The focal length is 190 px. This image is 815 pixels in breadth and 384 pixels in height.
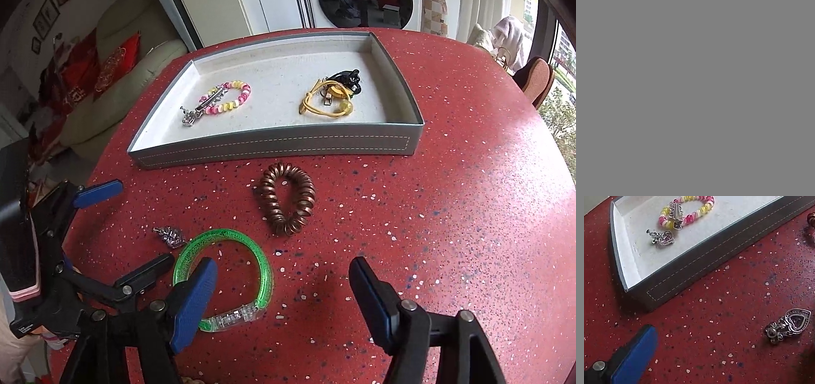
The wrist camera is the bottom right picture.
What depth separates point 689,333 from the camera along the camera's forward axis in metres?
0.143

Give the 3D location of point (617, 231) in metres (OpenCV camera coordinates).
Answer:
(-0.109, -0.071, 0.218)

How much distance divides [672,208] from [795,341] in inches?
7.78

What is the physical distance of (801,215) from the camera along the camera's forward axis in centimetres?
16.4

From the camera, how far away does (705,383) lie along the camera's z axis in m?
0.120

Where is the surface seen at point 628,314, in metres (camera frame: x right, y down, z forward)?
(-0.070, 0.024, 0.174)

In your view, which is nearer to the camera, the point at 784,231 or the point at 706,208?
the point at 784,231

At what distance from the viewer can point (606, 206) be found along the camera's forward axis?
1.165 ft

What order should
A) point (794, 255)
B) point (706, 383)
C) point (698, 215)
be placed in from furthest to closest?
1. point (698, 215)
2. point (794, 255)
3. point (706, 383)

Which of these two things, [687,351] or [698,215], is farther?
[698,215]

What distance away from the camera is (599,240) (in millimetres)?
276

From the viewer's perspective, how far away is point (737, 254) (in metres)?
0.165

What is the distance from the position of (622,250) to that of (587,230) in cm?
21.1

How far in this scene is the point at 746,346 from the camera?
0.123 meters

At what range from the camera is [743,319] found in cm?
13.4

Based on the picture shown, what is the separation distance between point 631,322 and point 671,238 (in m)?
0.096

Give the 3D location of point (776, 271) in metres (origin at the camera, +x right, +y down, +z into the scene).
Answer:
(0.063, -0.015, 0.143)

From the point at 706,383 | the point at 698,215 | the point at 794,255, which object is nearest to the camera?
the point at 706,383

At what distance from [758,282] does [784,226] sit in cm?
6.9

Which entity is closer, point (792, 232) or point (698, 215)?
point (792, 232)

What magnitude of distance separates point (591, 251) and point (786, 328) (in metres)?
0.300

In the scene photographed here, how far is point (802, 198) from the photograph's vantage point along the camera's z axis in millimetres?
146

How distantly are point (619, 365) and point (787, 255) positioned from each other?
5.86 inches
